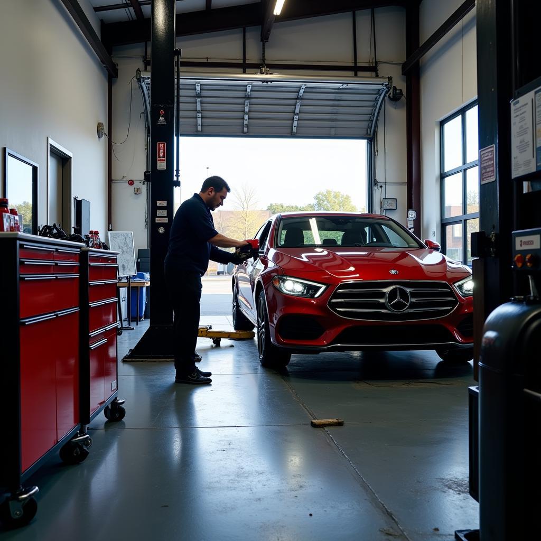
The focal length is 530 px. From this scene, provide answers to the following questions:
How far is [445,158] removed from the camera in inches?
449

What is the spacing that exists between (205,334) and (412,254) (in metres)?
2.64

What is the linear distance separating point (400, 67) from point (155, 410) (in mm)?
11424

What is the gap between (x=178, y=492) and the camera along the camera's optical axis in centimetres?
214

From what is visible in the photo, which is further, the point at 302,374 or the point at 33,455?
the point at 302,374

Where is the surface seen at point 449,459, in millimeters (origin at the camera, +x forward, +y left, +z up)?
(2498, -844, -891)

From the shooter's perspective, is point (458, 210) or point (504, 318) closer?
point (504, 318)

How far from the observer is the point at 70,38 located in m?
8.55

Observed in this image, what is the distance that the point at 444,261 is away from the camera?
4578mm

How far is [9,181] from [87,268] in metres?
3.97

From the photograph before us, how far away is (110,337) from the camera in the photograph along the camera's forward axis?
10.3 ft

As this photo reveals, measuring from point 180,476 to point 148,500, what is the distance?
257 millimetres

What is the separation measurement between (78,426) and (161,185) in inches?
140

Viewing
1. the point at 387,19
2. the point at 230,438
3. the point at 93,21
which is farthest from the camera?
the point at 387,19

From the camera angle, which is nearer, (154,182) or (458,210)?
(154,182)

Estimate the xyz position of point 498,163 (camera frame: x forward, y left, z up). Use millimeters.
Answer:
(1865, -803, 376)

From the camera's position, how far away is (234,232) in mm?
17422

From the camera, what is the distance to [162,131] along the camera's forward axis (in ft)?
18.6

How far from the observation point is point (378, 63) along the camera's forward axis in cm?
1236

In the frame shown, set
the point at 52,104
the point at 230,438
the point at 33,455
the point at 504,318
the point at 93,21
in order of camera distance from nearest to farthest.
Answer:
the point at 504,318, the point at 33,455, the point at 230,438, the point at 52,104, the point at 93,21

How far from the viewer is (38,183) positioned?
271 inches

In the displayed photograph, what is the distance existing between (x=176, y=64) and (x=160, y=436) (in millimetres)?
3907

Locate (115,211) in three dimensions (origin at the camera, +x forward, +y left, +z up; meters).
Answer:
(11.80, 3.45, 1.32)
